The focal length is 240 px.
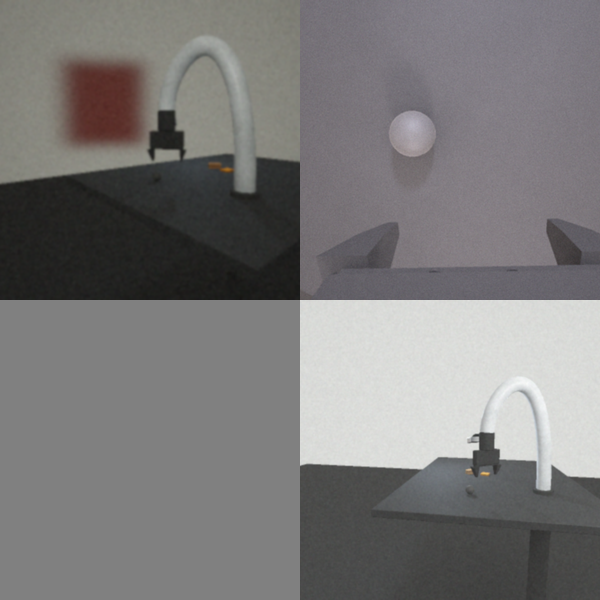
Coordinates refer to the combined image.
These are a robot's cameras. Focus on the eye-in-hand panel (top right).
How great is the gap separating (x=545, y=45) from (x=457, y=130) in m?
0.11

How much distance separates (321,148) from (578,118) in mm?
250

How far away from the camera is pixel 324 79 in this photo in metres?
0.22

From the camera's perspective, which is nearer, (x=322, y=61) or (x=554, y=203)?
(x=322, y=61)

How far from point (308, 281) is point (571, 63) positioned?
0.37m

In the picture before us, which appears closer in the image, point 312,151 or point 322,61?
point 322,61

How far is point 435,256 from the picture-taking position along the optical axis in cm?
26.9

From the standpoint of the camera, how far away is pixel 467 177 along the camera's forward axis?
0.785ft

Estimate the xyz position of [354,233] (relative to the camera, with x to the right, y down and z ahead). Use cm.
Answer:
(-10.6, 9.2, 26.6)

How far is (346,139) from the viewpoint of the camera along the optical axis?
9.23 inches

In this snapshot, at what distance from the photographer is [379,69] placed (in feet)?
0.70

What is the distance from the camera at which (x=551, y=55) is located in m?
0.20

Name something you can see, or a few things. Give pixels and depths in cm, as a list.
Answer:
- ball (412, 133): 18.9 cm

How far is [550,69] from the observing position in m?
0.20

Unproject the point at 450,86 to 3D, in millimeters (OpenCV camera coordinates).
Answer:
(1, -58, 214)

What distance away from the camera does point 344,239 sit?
26.9 cm

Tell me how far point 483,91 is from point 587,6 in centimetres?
10.9
